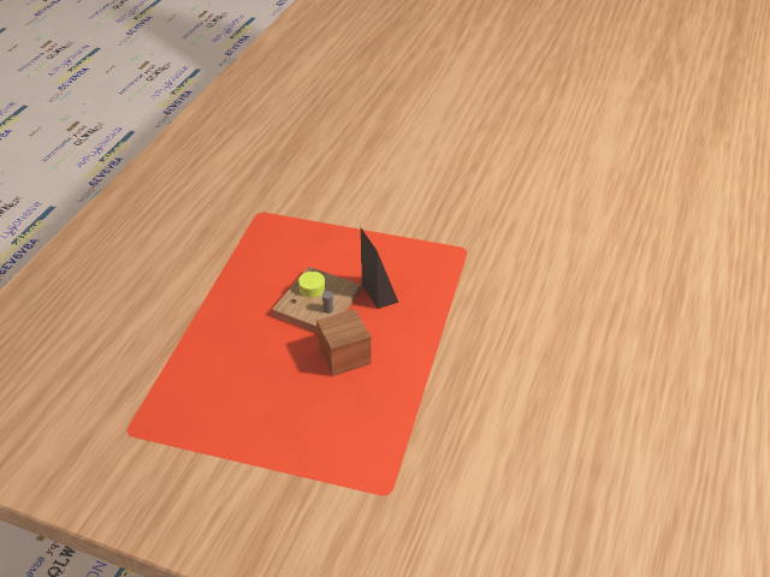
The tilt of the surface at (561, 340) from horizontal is 0°.
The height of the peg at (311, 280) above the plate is 1.3 centimetres.
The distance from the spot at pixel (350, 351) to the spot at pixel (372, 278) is 10.2 centimetres.
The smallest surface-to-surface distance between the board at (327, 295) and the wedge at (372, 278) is 0.5 centimetres.
